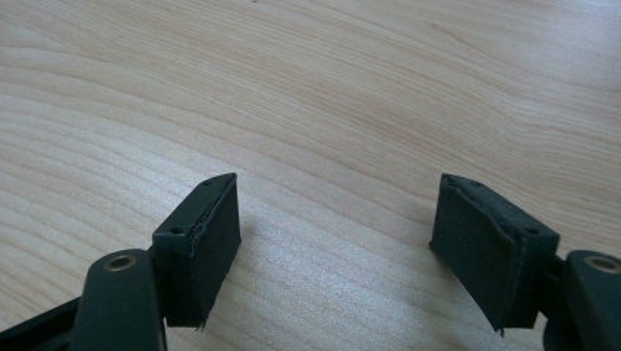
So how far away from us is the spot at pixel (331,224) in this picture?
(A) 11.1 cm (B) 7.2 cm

(A) 11.1 cm

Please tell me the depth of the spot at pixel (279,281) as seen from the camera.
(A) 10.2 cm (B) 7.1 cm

(A) 10.2 cm

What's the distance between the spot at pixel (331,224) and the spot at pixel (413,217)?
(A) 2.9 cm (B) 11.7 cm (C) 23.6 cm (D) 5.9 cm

(A) 2.9 cm

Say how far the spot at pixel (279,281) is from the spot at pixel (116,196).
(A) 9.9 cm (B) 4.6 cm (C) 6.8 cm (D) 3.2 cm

(C) 6.8 cm

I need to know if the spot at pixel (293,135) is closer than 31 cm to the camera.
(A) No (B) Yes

(B) Yes

